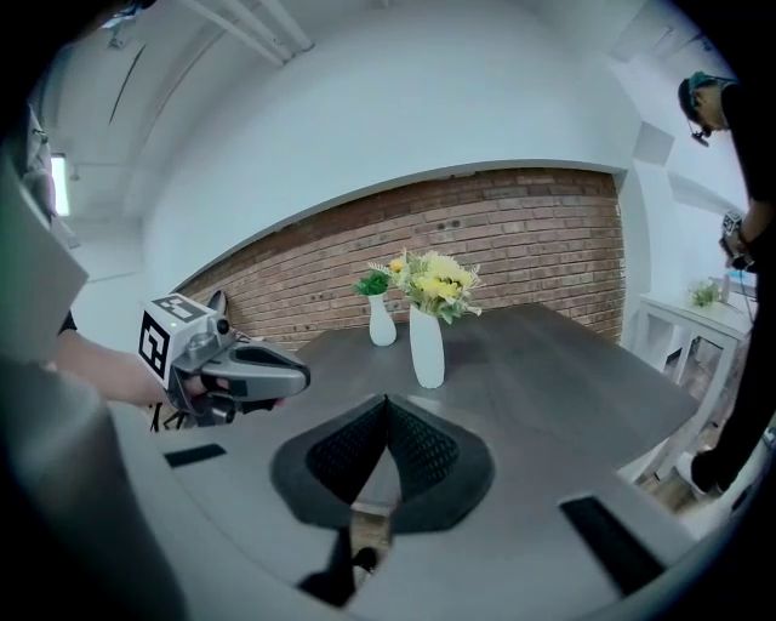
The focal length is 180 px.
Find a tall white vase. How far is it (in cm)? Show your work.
Pixel: (424, 348)
Opposite edges: (411, 347), (443, 344)
Span in the image = sqrt((443 - 411)^2 + (347 - 344)^2) = 32 px
Physical span: about 7.1 cm
Distance from the camera = focal length * physical span / span in the image = 180 * 7.1 / 32 = 39.9 cm
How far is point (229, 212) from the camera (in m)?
0.920
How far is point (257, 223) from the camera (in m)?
0.887
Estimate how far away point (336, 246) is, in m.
0.956
